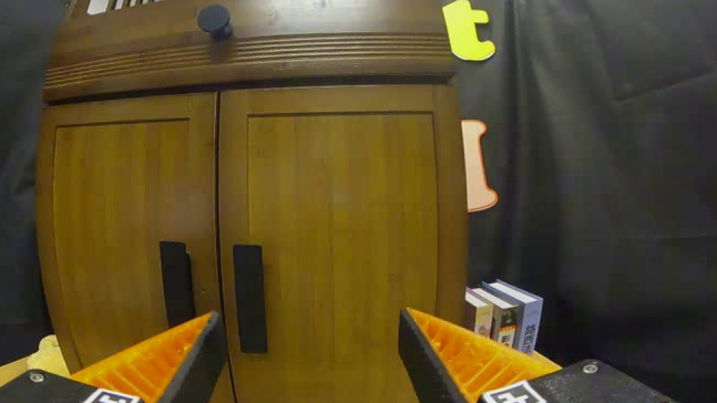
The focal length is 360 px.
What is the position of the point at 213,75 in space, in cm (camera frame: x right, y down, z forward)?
(-16.4, -16.1, 35.7)

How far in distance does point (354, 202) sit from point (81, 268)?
1.175 feet

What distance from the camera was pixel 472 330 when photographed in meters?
0.557

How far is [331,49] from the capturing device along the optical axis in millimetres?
374

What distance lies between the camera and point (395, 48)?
0.382 m

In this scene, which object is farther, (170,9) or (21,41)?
(21,41)

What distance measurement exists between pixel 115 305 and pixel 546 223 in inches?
39.95

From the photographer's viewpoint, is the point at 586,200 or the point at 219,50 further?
the point at 586,200

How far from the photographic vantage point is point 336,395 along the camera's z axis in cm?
39.9

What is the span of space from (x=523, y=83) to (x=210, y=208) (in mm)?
1092

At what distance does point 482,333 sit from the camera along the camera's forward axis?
545 mm

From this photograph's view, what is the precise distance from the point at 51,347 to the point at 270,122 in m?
0.714

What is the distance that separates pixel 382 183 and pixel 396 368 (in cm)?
26.0

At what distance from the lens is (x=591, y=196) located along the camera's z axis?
2.549 feet

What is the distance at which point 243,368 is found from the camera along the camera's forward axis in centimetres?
38.2

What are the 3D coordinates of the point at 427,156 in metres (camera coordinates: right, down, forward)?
(0.077, -0.055, 0.388)

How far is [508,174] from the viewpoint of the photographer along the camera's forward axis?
107.9cm

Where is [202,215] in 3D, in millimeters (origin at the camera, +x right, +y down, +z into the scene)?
(-170, 21, 365)

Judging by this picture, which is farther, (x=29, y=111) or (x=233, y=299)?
(x=29, y=111)

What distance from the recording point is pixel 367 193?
38.3cm

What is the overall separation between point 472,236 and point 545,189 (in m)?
0.281
